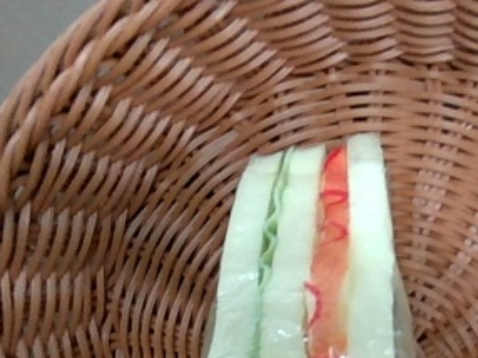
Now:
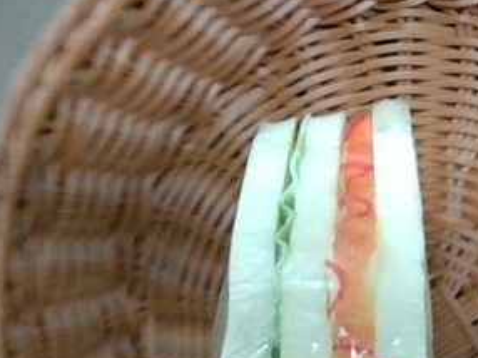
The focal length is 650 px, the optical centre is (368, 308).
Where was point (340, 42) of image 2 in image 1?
[313, 91]
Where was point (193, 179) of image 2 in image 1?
[166, 217]
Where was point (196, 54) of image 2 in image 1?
[172, 99]
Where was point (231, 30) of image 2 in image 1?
[207, 78]
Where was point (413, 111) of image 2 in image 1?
[383, 160]
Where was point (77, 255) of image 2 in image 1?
[49, 290]
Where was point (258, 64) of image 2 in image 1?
[233, 108]
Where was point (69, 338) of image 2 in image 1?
out of view
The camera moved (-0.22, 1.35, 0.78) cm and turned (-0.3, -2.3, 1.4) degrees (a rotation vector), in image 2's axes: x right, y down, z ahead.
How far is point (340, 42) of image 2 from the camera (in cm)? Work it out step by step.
In image 1: (313, 91)
Lens distortion: small
Without the rotation = (313, 91) rotated by (0.3, 2.3, -1.4) degrees = (334, 89)
Disparity in y = 89 - 42 = 47 px
Pixels from centre = 89 - 308 = -219 px
Depth = (focal length * move down - pixels from centre * move ahead) / disparity = (650 * 1.35 - (-219) * 0.78) / 47 = (877.5 - (-170.82)) / 47 = 1048.32 / 47 = 22.3 cm
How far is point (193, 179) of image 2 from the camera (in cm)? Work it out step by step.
In image 1: (166, 217)
Lens distortion: small
Without the rotation = (166, 217) rotated by (0.3, 2.3, -1.4) degrees = (192, 219)
Disparity in y = 219 - 179 = 40 px
Pixels from centre = 219 - 308 = -89 px
Depth = (focal length * move down - pixels from centre * move ahead) / disparity = (650 * 1.35 - (-89) * 0.78) / 40 = (877.5 - (-69.42)) / 40 = 946.92 / 40 = 23.7 cm
